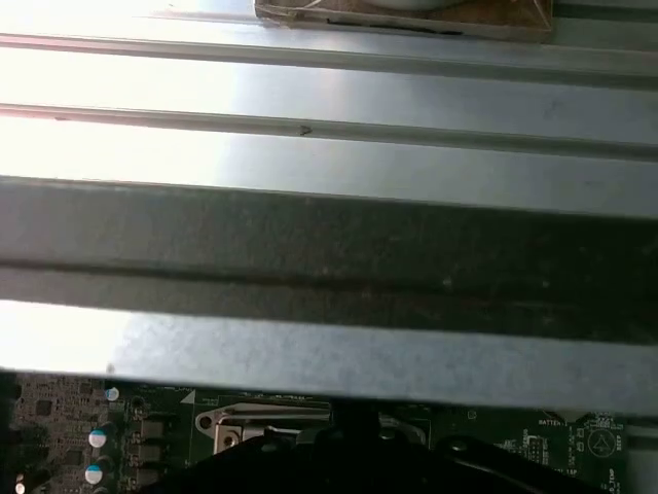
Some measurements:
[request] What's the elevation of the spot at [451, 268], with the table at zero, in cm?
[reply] 17.3
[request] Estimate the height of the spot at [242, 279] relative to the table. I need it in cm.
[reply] 17.3
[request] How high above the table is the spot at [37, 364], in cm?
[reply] 17.2
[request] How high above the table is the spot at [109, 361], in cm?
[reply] 17.2
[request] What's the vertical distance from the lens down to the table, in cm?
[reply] 21.2
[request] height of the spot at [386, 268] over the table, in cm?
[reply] 17.3
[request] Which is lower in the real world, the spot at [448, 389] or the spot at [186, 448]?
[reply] spot at [186, 448]
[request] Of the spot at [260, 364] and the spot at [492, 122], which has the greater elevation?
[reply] spot at [260, 364]
